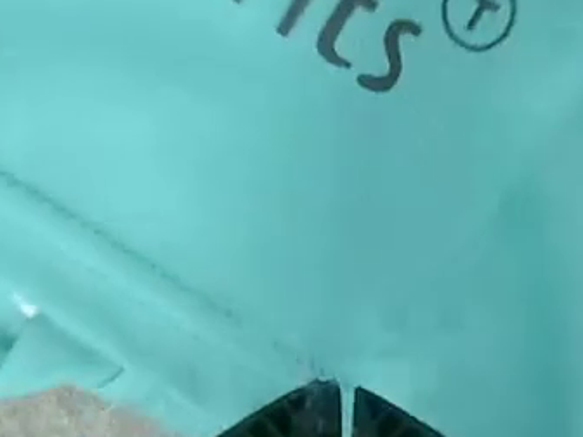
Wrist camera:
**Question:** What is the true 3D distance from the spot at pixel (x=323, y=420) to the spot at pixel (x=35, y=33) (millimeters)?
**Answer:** roughly 91 millimeters

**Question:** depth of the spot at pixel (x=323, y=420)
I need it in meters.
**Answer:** roughly 0.120 meters

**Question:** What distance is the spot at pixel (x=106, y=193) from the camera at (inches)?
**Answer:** roughly 6.3 inches

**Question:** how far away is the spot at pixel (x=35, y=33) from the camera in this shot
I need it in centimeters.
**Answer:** roughly 15.7 centimeters

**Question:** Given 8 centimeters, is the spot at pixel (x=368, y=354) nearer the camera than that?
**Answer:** no

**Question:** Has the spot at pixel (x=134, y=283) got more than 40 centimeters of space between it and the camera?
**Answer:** no

